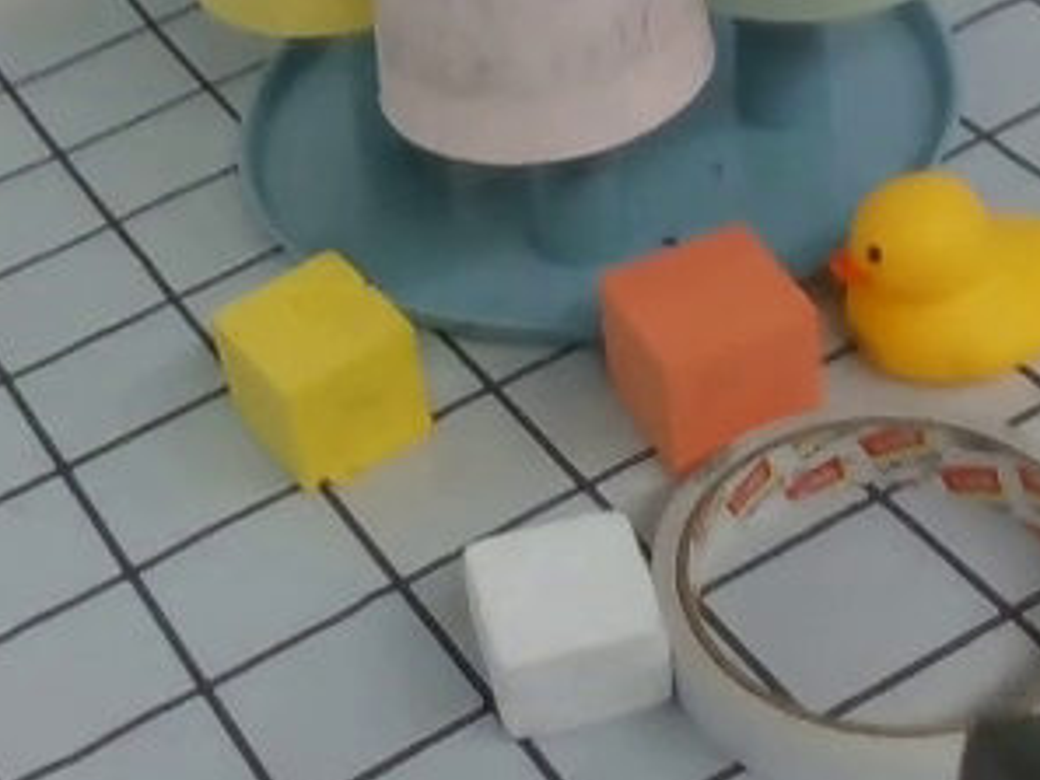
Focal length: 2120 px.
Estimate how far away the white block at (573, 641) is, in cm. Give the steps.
True span ≈ 3.9 cm
Edge pixels: (542, 526), (594, 719)
Span in the image = √((594 − 542)² + (719 − 526)²) = 200 px
Distance = focal length × true span / span in the image = 2120 × 3.9 / 200 = 41.3 cm
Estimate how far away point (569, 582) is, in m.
0.421
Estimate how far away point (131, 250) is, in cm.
58.2
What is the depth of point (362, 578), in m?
0.473
